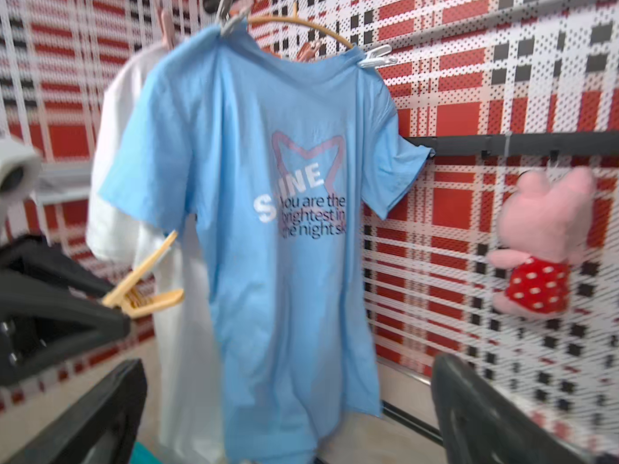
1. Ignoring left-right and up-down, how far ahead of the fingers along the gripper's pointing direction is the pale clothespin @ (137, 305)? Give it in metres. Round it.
about 0.10 m
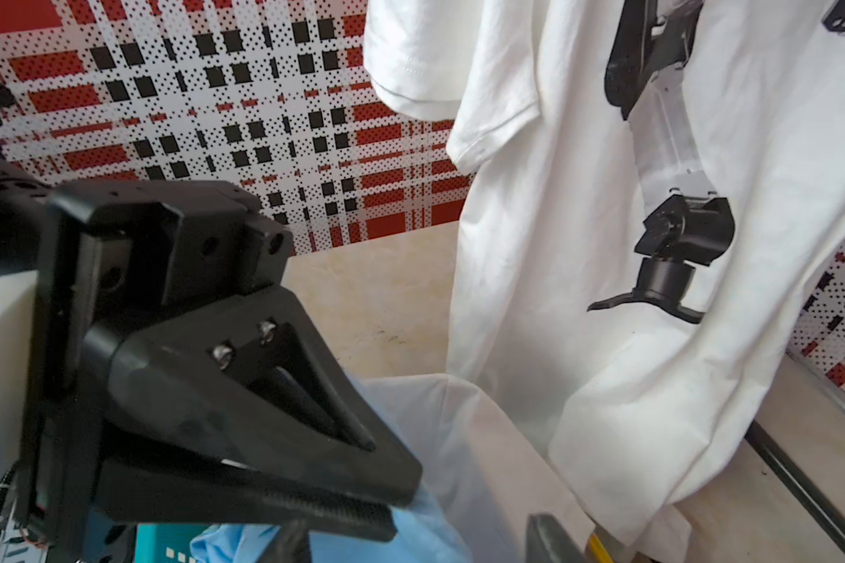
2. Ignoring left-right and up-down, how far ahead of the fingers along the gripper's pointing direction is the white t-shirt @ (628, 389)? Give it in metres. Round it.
about 0.27 m
